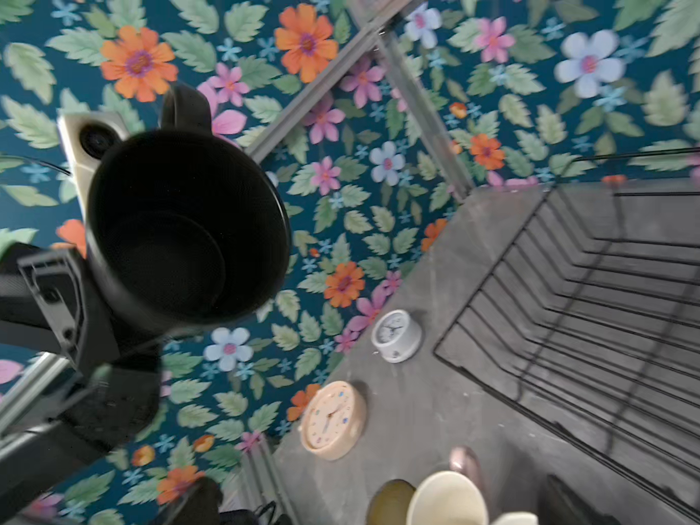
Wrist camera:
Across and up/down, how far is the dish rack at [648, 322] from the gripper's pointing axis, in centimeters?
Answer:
32.5 cm right and 12.0 cm down
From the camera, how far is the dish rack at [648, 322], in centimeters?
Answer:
40.2 cm
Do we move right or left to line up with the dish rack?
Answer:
Right
